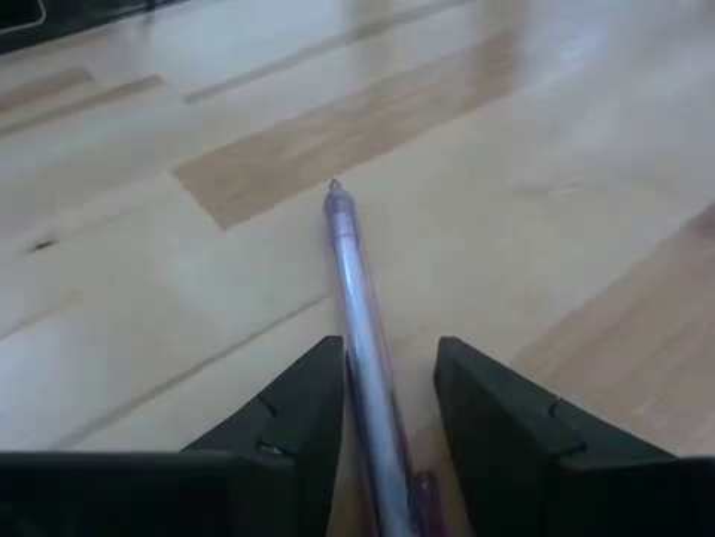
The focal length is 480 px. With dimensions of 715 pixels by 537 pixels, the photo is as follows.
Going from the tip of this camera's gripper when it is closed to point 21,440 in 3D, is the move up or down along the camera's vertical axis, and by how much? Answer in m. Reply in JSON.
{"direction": "down", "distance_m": 0.020}

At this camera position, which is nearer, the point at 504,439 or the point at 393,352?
the point at 504,439

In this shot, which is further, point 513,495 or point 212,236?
point 212,236

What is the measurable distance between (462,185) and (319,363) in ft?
0.294

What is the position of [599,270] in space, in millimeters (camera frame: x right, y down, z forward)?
(65, 1, 131)

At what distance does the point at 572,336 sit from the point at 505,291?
0.020m

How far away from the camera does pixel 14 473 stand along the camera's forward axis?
34 millimetres

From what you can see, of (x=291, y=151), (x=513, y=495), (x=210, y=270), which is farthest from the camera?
(x=291, y=151)

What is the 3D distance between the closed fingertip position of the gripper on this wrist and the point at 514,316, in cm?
3.5

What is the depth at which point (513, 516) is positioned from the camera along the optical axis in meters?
0.070

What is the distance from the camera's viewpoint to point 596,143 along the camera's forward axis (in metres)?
0.167

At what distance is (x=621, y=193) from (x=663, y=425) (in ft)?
0.249

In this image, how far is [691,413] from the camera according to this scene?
0.104 meters

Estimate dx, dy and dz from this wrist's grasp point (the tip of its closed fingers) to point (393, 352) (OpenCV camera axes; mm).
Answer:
(0, 1, 4)

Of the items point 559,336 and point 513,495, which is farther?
point 559,336

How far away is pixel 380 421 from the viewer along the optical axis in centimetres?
9.6

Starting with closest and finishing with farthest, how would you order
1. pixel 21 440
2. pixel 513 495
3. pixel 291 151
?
pixel 513 495, pixel 21 440, pixel 291 151

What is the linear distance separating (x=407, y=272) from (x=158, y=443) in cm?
7.4

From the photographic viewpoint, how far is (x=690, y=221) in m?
0.141

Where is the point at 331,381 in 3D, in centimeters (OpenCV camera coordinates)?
(-0.4, 1.9, 8.2)

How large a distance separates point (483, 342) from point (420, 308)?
0.018 meters

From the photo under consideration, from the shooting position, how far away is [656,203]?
0.147m

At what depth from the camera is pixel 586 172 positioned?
15.7 cm

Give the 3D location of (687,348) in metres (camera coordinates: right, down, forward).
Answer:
(0.078, 0.019, 0.115)

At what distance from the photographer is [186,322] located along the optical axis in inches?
4.91

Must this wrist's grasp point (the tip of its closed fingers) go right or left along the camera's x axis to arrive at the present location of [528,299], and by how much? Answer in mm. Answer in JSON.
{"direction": "right", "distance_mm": 36}
